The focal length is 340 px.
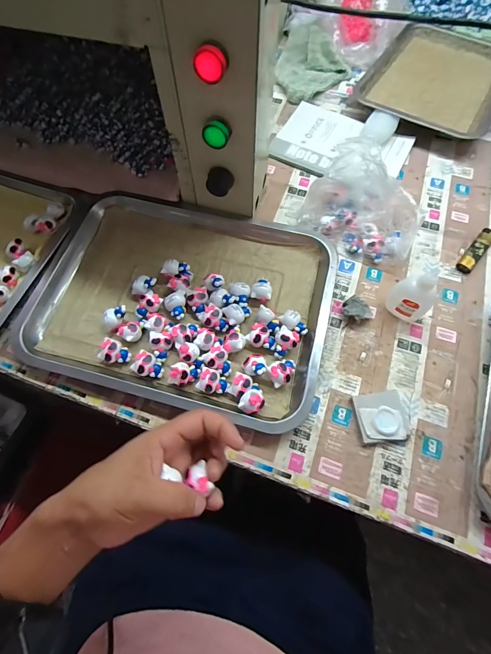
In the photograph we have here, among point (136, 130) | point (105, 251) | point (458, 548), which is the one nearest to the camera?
point (458, 548)

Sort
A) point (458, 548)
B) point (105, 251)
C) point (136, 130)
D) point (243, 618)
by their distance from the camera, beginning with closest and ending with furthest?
point (458, 548) → point (243, 618) → point (105, 251) → point (136, 130)

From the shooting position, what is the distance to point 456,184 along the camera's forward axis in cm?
50.3

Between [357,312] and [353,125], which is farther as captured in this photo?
[353,125]

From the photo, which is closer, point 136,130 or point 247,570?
point 247,570

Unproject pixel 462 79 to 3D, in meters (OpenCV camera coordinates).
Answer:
(0.369, -0.423, 0.577)

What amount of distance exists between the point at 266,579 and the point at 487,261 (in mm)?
476

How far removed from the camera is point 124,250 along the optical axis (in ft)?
1.471

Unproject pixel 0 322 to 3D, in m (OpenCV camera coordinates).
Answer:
(-0.292, -0.006, 0.401)

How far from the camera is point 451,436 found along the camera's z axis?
37.0cm

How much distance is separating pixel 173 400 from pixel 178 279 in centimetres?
14.3

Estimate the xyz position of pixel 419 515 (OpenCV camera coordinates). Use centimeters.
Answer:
(16.8, 18.1, 34.2)

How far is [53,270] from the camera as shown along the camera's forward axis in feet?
1.399

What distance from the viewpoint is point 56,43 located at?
0.536 meters

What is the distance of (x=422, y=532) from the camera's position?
33.7 cm

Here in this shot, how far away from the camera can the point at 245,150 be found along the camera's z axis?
0.359 meters

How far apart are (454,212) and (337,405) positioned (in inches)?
13.07

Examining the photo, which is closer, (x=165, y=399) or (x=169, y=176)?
(x=165, y=399)

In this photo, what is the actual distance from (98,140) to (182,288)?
299 mm

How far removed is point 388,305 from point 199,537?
1.166 feet

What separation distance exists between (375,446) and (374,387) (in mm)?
62

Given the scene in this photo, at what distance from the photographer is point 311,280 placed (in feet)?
1.424

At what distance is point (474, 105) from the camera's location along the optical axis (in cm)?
54.9
